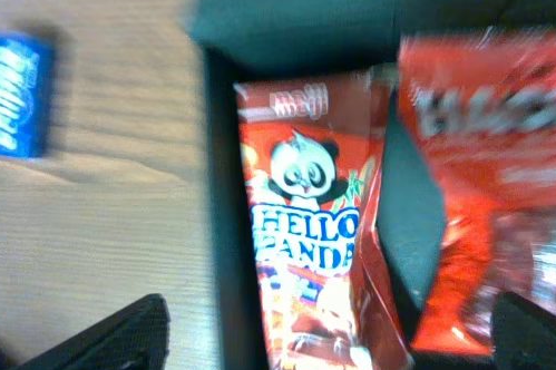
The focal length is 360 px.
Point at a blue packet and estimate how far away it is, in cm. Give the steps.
Position in the image: (13, 70)
Edge pixels: (6, 155), (17, 34)
Size in pixels = √((17 - 6)² + (155 - 34)²) = 121 px
Physical size ≈ 7.7 cm
Depth = focal length · physical size / size in pixels = 360 · 7.7 / 121 = 22.9 cm
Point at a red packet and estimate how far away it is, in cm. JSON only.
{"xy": [542, 109], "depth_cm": 14.5}
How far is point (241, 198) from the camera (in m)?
0.172
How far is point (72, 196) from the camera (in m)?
0.248
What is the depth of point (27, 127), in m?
0.230
